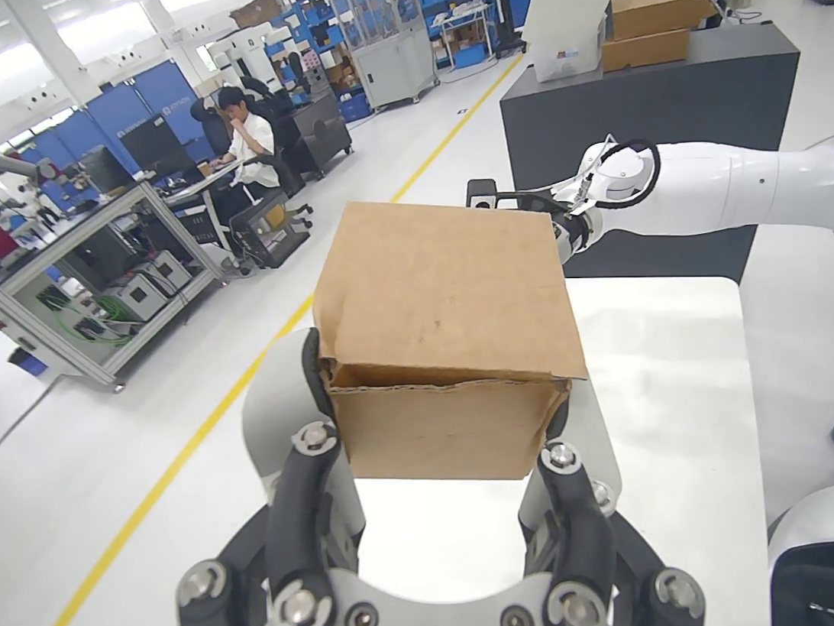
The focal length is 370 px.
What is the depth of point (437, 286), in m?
0.109
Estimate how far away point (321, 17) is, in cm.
584.0
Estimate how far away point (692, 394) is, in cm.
54.2
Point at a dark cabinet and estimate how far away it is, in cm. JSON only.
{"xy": [650, 112], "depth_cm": 94.1}
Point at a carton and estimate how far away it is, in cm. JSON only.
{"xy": [451, 317], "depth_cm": 10.3}
